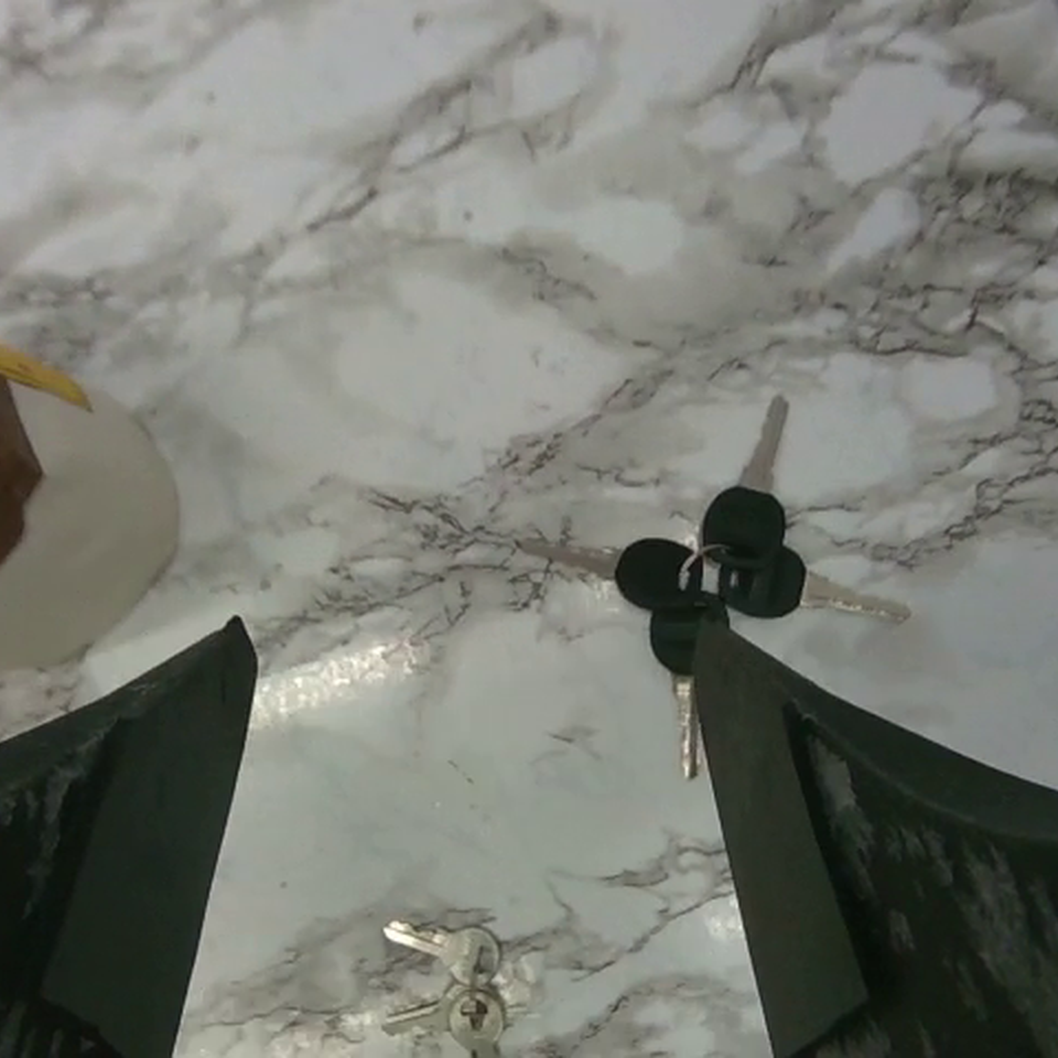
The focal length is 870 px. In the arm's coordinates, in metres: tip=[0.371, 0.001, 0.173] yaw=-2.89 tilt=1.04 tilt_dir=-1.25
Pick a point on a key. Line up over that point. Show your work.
Key: pixel (468, 953)
Where the gripper would land: (548, 662)
Offset right in the picture ≈ -0.030 m
Offset up in the picture ≈ -0.098 m
Picture right, in the arm's axes = (cos(yaw), sin(yaw)) = (cos(-2.89), sin(-2.89)) = (-0.969, -0.249)
Picture up, in the arm's axes = (-sin(yaw), cos(yaw)) = (0.249, -0.969)
Move = offset right × picture right + offset up × picture up = -0.030 × (-0.969, -0.249) + (-0.098) × (0.249, -0.969) = (0.005, 0.102) m
Target = tip + move = (0.371, 0.001) + (0.005, 0.102) = (0.376, 0.103) m
Distance to move = √(0.005² + 0.102²) = 0.102 m
Lined up before the move (within 0.02 m)? 0.102 ≥ 0.02, so no
